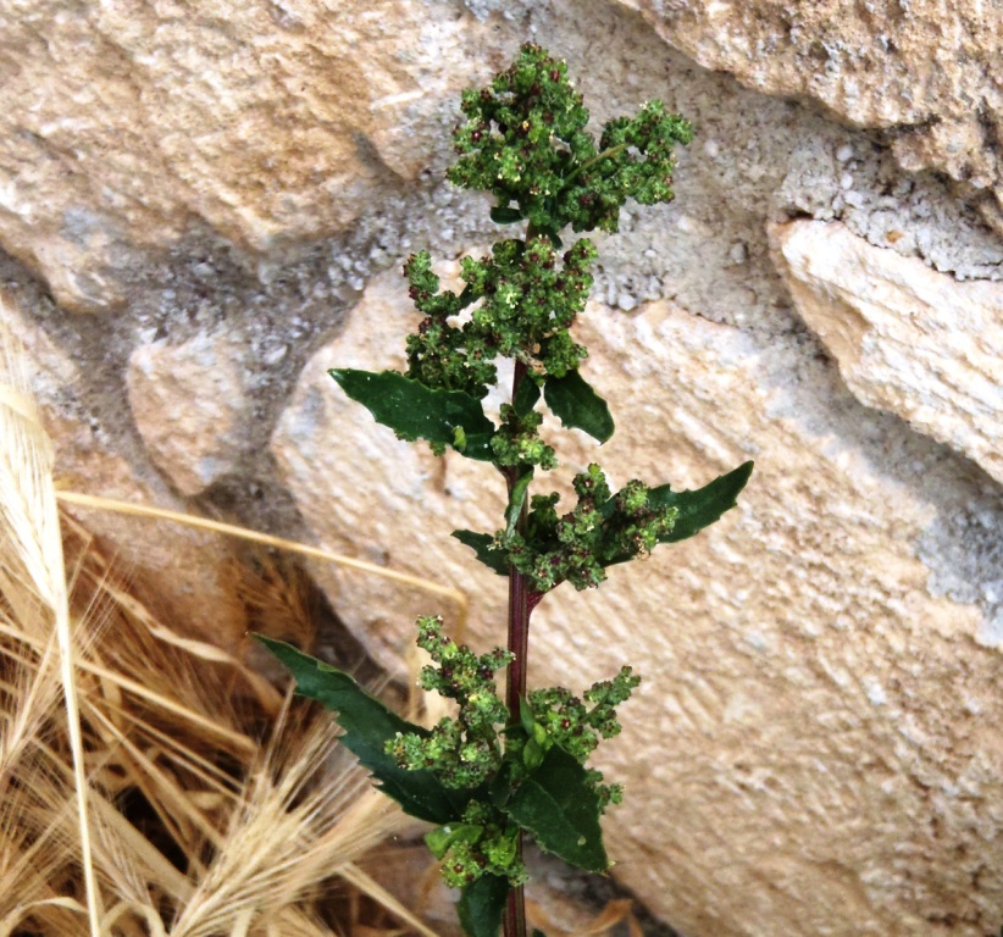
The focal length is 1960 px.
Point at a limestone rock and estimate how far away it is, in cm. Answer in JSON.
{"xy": [190, 406], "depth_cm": 42.8}
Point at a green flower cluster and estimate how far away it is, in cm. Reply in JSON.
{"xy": [560, 151], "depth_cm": 31.1}
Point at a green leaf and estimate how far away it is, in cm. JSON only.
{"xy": [371, 735], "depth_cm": 34.7}
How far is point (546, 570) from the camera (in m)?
0.312
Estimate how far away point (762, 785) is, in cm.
42.5
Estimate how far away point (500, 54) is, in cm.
38.1
